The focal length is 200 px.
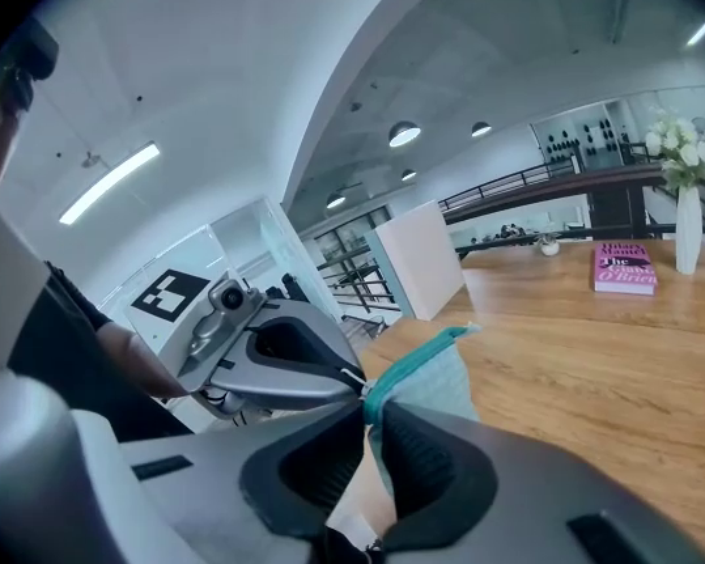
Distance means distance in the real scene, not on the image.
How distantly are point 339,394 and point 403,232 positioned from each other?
495 millimetres

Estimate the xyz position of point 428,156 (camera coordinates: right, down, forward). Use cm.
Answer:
(205.8, -365.7, 497.4)

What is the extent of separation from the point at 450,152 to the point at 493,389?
243.77 inches

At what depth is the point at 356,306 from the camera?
3.05m

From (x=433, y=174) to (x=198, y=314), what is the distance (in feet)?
23.05

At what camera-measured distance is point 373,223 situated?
612.8 centimetres

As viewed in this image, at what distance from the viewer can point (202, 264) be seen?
256.1 centimetres

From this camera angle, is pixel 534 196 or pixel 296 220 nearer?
pixel 534 196

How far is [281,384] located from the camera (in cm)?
10.7

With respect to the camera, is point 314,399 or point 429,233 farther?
point 429,233

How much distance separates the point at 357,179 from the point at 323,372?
18.939 feet

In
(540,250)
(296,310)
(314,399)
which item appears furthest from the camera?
(540,250)

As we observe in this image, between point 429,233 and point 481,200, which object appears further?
point 481,200

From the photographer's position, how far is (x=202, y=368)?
11.9 cm

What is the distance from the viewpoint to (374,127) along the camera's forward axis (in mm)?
3524

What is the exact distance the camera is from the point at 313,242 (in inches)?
213.68

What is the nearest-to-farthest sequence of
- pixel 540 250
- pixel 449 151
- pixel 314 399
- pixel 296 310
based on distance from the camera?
pixel 314 399 < pixel 296 310 < pixel 540 250 < pixel 449 151

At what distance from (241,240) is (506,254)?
15.376ft

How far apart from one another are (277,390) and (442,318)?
0.54 m

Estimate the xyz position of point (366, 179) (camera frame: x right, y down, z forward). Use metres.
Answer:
(0.347, -2.838, 5.231)

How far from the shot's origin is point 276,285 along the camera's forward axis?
4.64m

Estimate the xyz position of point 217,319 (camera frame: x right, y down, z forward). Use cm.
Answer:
(-10.5, 2.7, 13.9)

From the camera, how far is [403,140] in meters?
2.56
